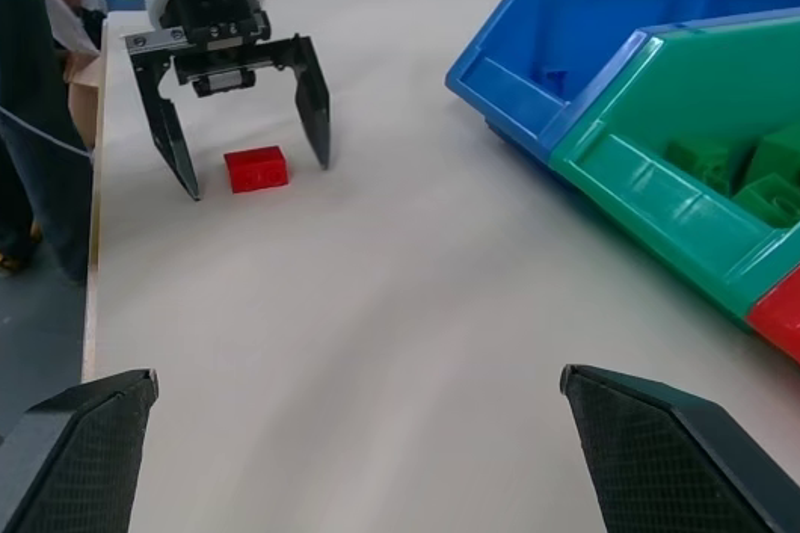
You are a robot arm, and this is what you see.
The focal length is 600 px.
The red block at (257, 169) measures 2.1 cm across.
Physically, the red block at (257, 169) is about 3.2 cm in length.
